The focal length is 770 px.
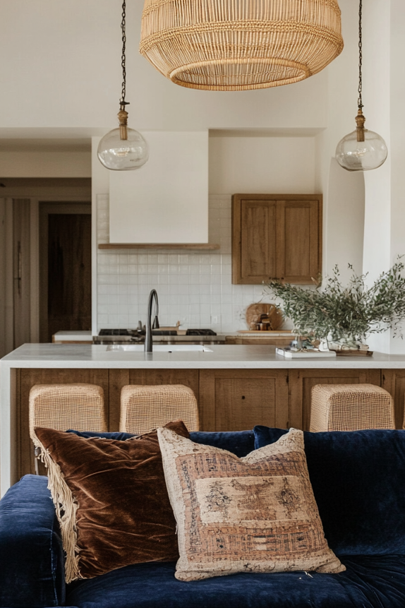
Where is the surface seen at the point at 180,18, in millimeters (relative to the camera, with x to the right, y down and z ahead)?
(-70, -925, 2482)

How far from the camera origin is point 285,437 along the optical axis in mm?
2779

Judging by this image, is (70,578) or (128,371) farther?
(128,371)

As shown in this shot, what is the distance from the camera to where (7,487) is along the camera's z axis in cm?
420

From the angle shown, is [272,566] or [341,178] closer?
[272,566]

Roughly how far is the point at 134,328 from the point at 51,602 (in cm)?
512

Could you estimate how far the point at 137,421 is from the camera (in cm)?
398

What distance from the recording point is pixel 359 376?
441cm

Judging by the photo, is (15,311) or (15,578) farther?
(15,311)

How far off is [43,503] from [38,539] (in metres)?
0.33

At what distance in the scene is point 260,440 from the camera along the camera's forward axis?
2867 millimetres

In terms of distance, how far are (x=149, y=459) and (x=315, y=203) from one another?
490cm

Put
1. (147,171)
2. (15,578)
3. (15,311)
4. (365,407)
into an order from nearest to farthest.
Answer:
(15,578) → (365,407) → (147,171) → (15,311)

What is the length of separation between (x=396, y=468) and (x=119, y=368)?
1853mm

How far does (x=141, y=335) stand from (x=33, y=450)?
2.54 m

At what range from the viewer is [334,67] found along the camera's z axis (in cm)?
684

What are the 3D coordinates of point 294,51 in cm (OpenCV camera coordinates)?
(30, -83, 252)

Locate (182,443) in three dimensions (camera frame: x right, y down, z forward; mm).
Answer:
(-70, 481, 2660)

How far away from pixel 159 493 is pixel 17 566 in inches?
22.5

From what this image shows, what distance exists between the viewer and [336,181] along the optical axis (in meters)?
7.00

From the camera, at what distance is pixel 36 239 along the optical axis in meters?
10.5

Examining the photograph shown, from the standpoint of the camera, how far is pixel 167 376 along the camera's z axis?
4335 mm

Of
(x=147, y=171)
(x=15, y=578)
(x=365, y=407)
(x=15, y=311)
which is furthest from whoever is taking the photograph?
(x=15, y=311)
